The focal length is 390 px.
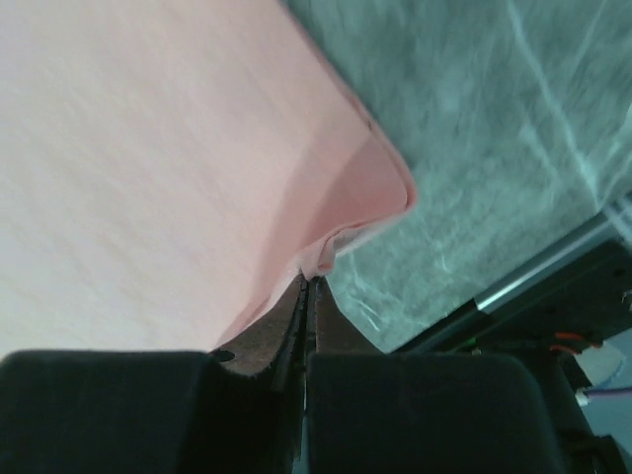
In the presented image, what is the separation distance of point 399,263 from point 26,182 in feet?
0.625

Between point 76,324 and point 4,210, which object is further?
point 76,324

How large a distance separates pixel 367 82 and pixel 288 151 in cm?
4.4

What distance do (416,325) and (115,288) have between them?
189 millimetres

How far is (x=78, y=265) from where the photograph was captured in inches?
8.57

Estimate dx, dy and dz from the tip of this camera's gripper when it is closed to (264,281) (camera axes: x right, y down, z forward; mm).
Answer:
(-29, 9, 76)

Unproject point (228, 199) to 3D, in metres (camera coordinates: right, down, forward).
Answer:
(-0.046, -0.017, 0.188)

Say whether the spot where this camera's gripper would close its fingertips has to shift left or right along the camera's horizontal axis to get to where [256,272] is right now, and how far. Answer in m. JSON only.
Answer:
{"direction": "left", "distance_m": 0.033}

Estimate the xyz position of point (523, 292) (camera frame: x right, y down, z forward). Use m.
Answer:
(0.117, 0.034, 0.225)

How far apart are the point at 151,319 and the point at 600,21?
0.893ft

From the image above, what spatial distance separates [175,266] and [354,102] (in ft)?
0.441

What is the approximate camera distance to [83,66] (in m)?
0.147

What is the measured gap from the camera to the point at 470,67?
0.480 feet

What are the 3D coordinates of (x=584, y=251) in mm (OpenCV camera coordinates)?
(139, 9, 205)

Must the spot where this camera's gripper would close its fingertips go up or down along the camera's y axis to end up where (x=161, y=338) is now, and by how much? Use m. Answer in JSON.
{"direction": "down", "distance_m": 0.052}

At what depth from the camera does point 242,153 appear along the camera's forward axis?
6.73 inches

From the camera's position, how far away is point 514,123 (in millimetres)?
161

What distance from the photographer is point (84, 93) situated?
15.4cm

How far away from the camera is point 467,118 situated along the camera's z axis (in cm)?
16.0

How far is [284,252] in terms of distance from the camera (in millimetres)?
209

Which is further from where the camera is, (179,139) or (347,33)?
(179,139)

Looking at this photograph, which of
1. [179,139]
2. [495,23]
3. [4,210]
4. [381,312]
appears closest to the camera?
[495,23]

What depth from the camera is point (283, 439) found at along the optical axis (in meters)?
0.066

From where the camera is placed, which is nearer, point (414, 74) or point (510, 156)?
point (414, 74)

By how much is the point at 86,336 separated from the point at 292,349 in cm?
24.5

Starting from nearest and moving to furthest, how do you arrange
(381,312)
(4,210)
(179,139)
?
(179,139)
(4,210)
(381,312)

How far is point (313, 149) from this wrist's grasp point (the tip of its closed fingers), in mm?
59
